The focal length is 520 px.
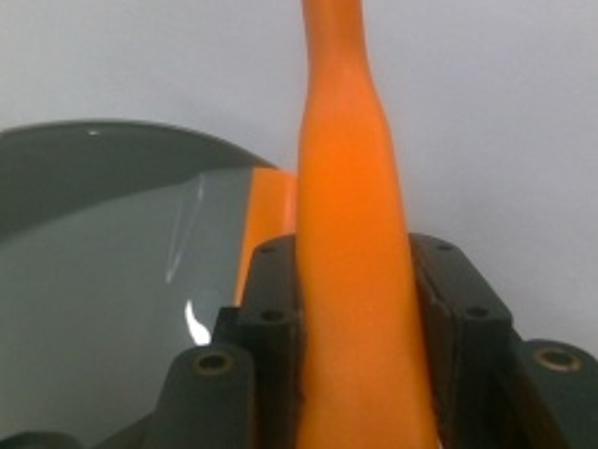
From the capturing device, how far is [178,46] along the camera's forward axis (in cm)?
25.8

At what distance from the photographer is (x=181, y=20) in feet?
0.894

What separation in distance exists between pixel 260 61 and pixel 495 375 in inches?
8.06

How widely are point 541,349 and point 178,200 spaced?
0.152m

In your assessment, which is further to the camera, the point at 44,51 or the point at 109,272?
the point at 44,51

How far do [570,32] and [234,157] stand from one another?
0.169 m

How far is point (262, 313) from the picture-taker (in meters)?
0.080

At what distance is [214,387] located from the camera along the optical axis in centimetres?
6.5

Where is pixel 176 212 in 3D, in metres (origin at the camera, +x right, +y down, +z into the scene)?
(-0.045, -0.004, 0.195)

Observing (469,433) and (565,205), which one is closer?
(469,433)

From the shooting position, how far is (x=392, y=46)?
0.812ft

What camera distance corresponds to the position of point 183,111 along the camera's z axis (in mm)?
229

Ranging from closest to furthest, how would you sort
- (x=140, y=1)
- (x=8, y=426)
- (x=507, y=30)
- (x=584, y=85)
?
(x=8, y=426), (x=584, y=85), (x=507, y=30), (x=140, y=1)

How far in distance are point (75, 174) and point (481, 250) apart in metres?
0.151

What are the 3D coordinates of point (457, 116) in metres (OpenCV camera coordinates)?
(0.065, -0.045, 0.216)

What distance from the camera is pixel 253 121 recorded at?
22.3 cm

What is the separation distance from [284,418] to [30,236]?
0.501 feet

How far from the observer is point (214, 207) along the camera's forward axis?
0.638 ft

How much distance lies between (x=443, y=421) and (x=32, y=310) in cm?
14.6

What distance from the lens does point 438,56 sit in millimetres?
241

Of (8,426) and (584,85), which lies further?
(584,85)

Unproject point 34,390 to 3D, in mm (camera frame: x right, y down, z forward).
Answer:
(-80, 50, 157)

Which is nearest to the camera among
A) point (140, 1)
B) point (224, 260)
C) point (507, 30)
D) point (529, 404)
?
point (529, 404)
